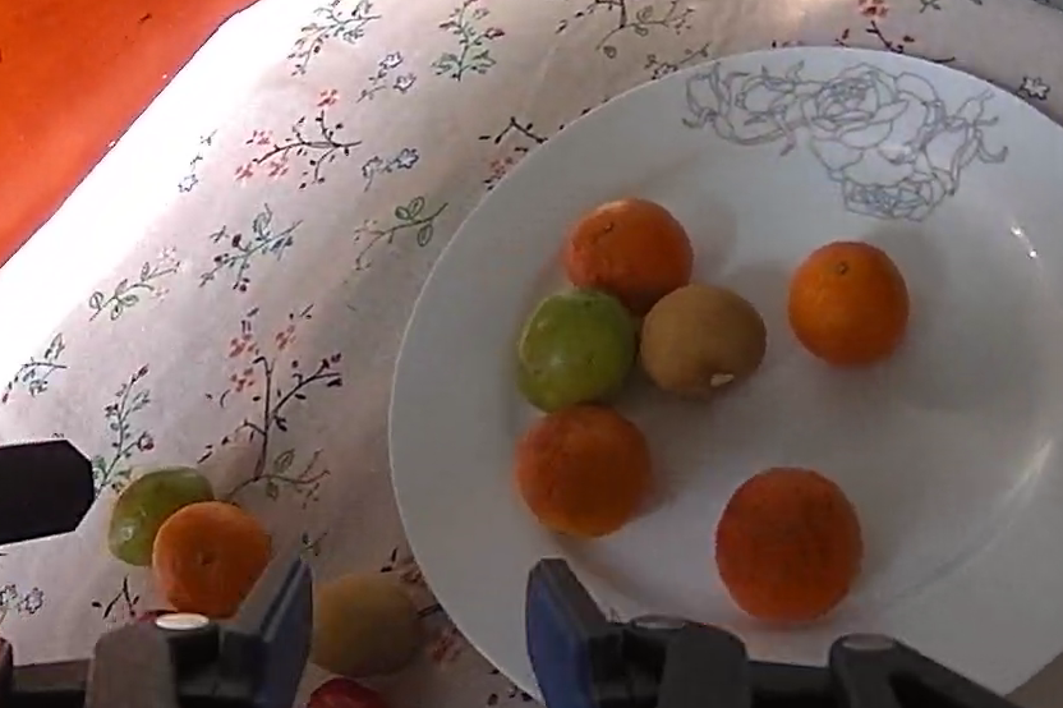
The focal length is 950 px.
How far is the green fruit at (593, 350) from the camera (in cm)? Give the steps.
Physical span ≈ 2.8 cm
Endpoints: (518, 350), (635, 350)
Span in pixels = 635 - 518 = 117 px
Distance from the camera = focal length * physical span / span in pixels = 950 * 2.8 / 117 = 22.7 cm
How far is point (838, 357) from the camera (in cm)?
20.3
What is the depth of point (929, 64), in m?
0.234
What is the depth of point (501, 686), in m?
0.212
